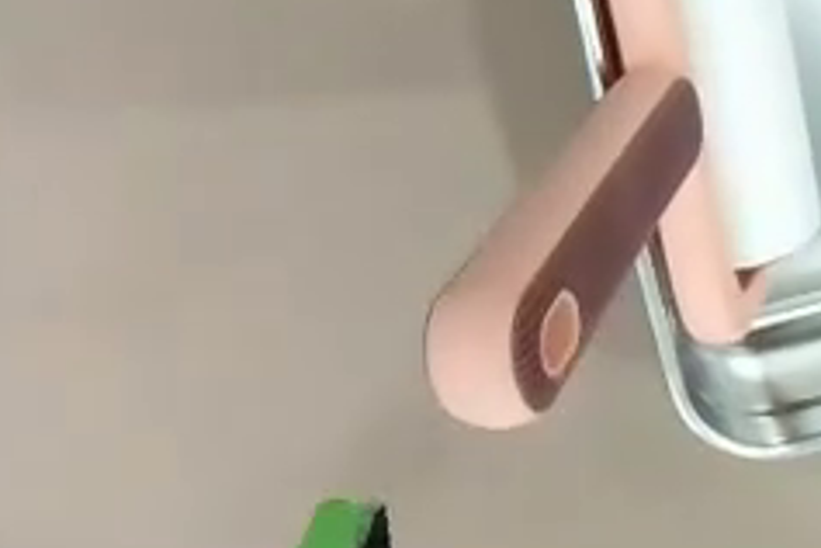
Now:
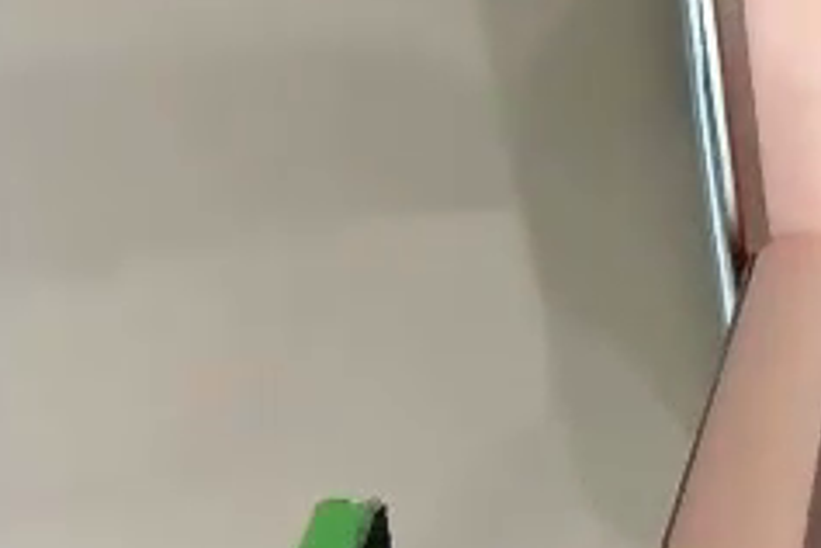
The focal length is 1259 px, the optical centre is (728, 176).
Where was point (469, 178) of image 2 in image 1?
[447, 63]
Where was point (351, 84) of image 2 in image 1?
out of view
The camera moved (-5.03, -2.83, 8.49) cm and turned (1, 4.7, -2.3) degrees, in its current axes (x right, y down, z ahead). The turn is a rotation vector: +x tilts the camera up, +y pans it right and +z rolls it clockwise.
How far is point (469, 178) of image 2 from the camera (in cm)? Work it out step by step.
In image 1: (447, 63)
Lens distortion: small
Corrected for the turn = (447, 63) rotated by (-1, -4.7, 2.3) degrees = (341, 69)
Parallax in x = 341 − 469 = -128 px
Pixels from centre = 341 − 728 = -387 px
Depth = (focal length × move right − pixels from centre × move ahead) / parallax = (1259 × (-5.03) − (-387) × 8.49) / (-128) = (-6332.77 − (-3285.63)) / (-128) = -3047.14 / (-128) = 23.8 cm
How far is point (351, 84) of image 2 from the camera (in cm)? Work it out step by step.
In image 1: out of view, so can't triangulate
Depth by eye ≈ 22.4 cm
